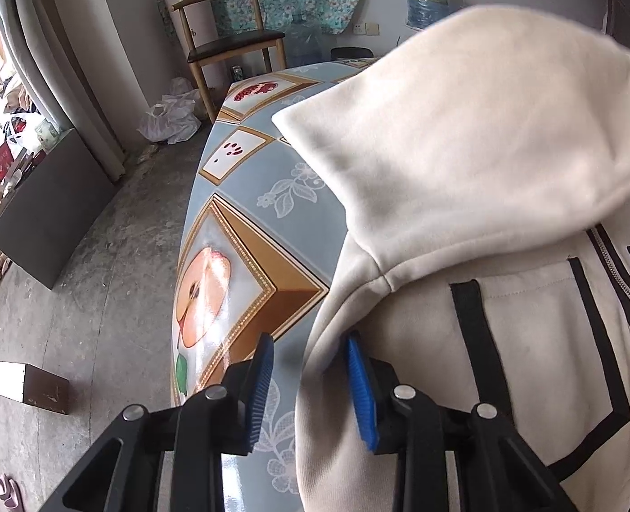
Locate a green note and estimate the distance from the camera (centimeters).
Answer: I don't see a green note.
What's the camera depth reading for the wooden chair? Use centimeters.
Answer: It's about 82.5 cm away.
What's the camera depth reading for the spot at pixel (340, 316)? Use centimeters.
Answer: 11.9 cm, roughly.
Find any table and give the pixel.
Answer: (233, 183)
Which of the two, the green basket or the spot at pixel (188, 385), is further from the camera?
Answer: I can't see the green basket here.
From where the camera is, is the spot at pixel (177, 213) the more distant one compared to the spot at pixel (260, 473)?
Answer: yes
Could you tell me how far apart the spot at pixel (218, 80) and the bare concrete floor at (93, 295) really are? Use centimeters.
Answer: Somewhere around 128.3 cm.
